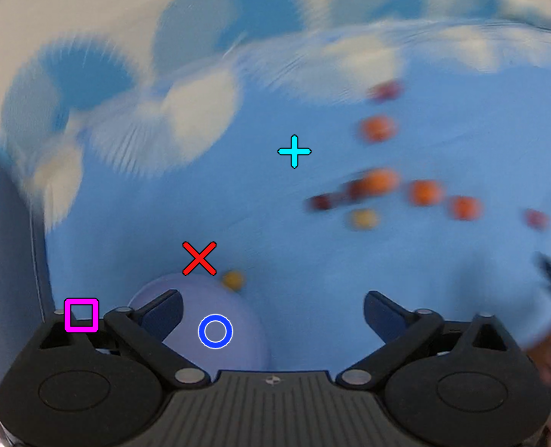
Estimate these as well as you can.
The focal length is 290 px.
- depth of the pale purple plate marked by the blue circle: 32 cm
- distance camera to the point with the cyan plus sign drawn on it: 37 cm
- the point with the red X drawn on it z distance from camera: 35 cm
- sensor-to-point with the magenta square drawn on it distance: 33 cm
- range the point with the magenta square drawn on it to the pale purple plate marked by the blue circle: 22 cm
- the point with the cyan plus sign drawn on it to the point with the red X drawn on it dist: 19 cm
